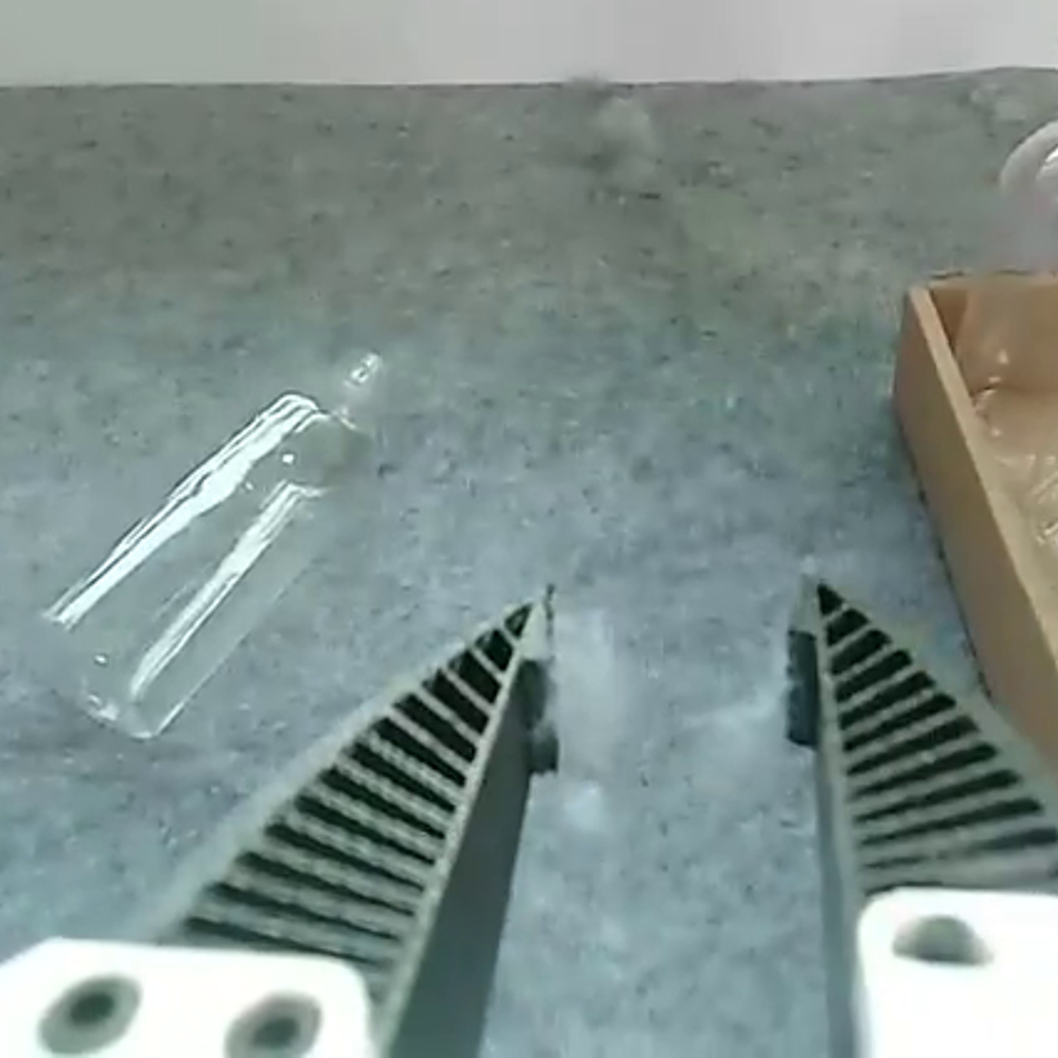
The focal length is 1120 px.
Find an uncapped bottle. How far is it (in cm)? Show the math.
Pixel: (209, 567)
Opposite edges: (76, 699), (376, 399)
Size in pixels = √((376 − 76)² + (699 − 399)²) = 424 px
Actual size ≈ 11.2 cm
Distance from the camera = focal length × actual size / size in pixels = 1120 × 11.2 / 424 = 29.6 cm
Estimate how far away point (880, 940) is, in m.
0.076
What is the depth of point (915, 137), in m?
0.413
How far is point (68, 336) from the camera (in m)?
0.351
